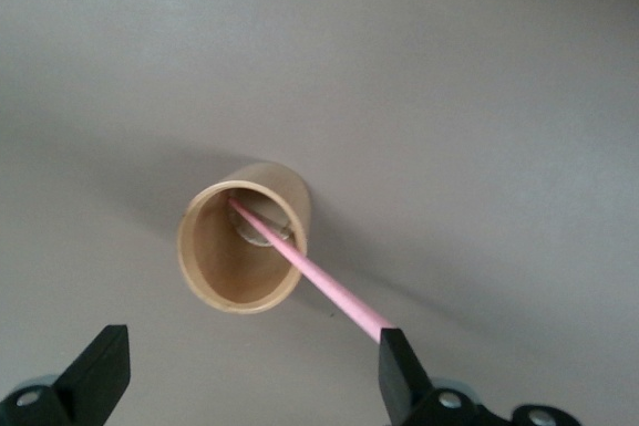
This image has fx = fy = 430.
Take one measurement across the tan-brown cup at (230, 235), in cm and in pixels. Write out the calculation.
Real size ≈ 7.7 cm
Edge pixels: (179, 231), (307, 243)
Size in pixels = √((307 - 179)² + (243 - 231)²) = 129 px
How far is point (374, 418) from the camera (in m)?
0.405
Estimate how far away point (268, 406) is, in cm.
41.1
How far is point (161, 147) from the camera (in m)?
0.381
